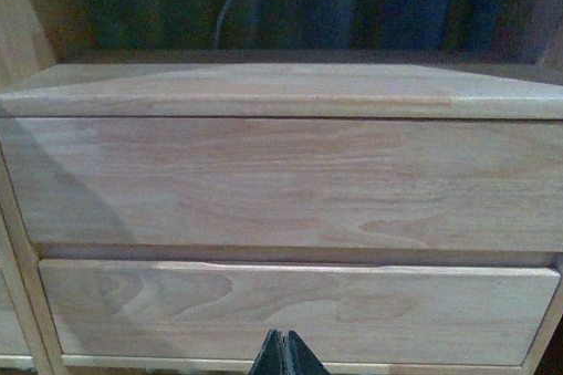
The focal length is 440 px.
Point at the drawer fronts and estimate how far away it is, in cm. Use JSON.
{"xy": [288, 310], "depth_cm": 49.3}
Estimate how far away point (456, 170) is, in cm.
39.6
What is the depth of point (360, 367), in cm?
53.4
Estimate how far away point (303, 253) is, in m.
0.462
